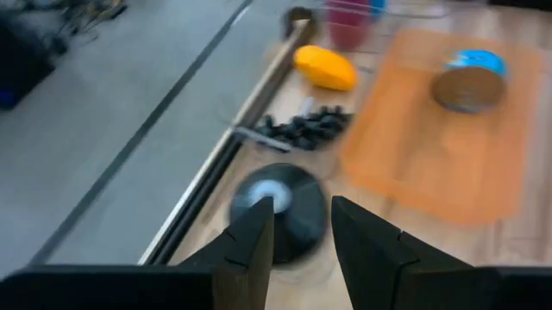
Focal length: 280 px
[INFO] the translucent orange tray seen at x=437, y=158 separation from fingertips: 344 mm
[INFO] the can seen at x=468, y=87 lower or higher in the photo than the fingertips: higher
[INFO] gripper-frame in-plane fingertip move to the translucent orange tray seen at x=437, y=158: 208 mm to the right / 75 mm down
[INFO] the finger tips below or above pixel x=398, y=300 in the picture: above
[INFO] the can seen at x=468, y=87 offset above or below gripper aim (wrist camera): 18 mm up
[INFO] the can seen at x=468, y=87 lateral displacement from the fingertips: 244 mm to the right
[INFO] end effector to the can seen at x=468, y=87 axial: 286 mm
